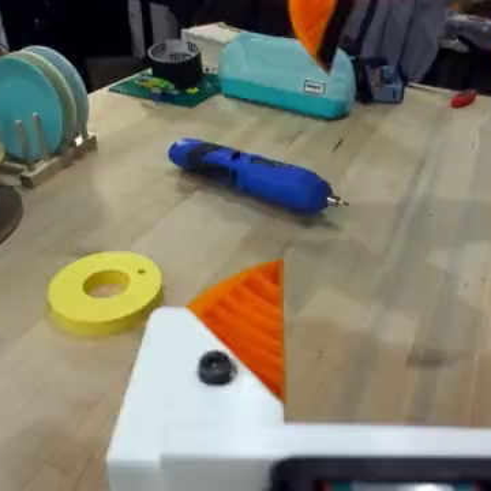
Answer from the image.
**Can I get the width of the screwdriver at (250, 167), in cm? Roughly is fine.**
Somewhere near 5 cm.

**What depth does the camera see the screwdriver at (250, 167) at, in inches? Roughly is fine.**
It's 21 in away.

